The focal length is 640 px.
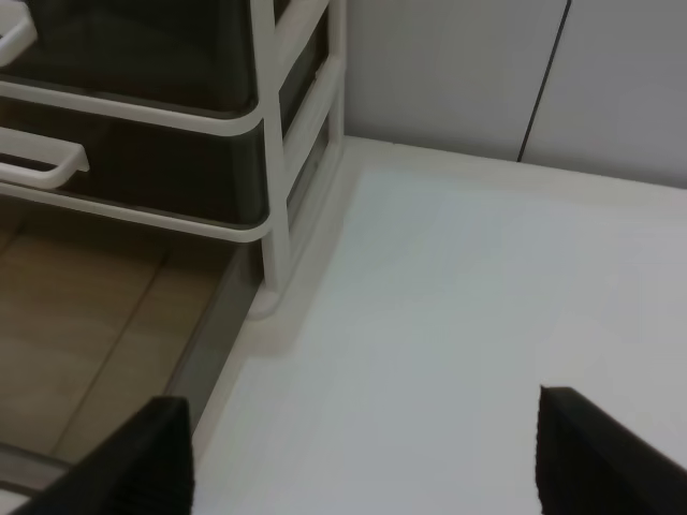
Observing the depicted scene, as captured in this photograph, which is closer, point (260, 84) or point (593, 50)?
point (260, 84)

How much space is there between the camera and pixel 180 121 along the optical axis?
0.36 metres

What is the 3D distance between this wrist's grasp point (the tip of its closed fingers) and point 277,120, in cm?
29.8

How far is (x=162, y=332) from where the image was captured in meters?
0.49

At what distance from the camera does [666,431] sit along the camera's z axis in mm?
450

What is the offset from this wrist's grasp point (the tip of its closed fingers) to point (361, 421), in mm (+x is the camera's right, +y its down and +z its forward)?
(9, 80, 330)

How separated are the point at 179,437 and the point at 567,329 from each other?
440mm

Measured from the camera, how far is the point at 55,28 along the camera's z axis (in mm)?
339

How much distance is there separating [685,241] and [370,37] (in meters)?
0.33

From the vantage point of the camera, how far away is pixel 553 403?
0.11m

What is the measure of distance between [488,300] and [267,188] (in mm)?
210

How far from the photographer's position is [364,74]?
0.61 metres

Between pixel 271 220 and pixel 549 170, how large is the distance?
1.012 feet

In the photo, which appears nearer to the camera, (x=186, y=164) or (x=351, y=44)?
(x=186, y=164)

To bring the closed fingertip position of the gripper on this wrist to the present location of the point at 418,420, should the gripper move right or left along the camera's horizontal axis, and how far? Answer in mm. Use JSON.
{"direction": "right", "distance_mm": 49}

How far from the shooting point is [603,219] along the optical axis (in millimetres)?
577

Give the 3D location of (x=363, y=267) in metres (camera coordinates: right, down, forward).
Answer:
(0.018, 0.005, 0.537)

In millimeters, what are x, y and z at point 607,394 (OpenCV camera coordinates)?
(190, 95, 467)

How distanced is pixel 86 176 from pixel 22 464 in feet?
0.58

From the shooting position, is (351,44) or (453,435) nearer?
(453,435)

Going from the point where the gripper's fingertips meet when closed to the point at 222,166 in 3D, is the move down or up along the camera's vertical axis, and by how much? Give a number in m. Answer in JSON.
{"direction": "up", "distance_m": 0.087}

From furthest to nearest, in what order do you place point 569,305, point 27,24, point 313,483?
point 569,305 → point 313,483 → point 27,24

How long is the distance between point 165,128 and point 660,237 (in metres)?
0.43

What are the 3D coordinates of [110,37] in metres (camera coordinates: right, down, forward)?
(-0.119, -0.116, 0.335)

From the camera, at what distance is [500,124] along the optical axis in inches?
24.37

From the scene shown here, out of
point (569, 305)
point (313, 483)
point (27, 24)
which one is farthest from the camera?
point (569, 305)

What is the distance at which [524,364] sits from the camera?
48.2 centimetres
